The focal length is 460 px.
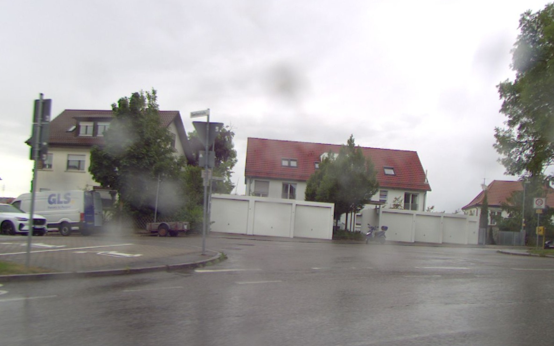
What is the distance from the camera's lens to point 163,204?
2809cm

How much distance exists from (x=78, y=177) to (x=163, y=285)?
33.8m

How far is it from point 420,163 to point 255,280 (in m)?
48.9

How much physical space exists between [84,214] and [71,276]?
63.4 ft

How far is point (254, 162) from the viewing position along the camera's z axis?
50.9 metres

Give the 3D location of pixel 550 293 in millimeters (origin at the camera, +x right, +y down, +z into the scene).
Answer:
(4807, 2047, 8180)

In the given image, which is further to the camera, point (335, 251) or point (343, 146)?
point (343, 146)

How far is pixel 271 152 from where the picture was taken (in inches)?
2086

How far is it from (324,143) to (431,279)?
46.5 m

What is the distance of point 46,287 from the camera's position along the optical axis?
22.4 ft

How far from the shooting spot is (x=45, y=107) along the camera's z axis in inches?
323

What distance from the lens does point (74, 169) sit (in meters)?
37.9

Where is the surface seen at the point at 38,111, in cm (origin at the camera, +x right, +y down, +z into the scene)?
(-431, -107, 820)

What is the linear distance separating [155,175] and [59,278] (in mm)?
22542

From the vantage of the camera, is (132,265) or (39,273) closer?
(39,273)

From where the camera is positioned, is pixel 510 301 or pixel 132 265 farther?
pixel 132 265

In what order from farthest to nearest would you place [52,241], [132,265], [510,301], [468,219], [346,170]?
1. [468,219]
2. [346,170]
3. [52,241]
4. [132,265]
5. [510,301]

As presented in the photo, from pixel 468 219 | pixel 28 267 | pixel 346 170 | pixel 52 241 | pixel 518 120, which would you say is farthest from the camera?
pixel 468 219

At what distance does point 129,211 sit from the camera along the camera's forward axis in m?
28.3

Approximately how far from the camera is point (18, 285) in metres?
7.11

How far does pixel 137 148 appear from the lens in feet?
83.4

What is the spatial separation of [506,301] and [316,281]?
10.3 feet

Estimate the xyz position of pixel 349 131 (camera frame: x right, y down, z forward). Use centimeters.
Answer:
(556, -301, 3597)
